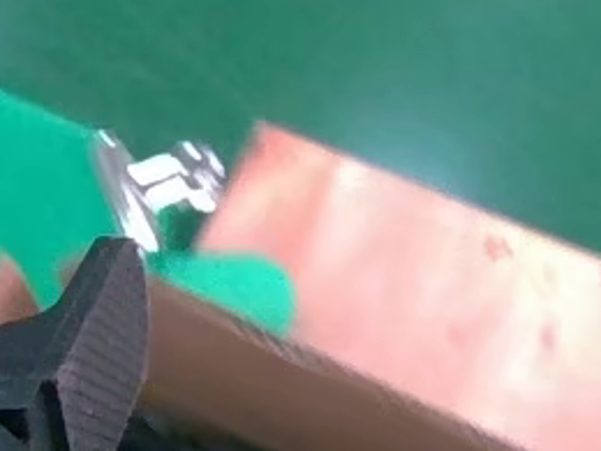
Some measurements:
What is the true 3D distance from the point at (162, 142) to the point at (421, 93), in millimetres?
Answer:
Best guess: 152 millimetres.
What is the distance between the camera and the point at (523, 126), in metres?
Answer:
Around 0.588 metres.
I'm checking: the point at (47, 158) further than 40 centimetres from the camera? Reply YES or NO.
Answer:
YES
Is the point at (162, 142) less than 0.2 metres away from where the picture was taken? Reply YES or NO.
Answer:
NO
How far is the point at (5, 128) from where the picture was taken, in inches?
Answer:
Close to 22.5 inches.
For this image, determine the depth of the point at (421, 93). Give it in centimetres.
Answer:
59.2 centimetres, roughly.
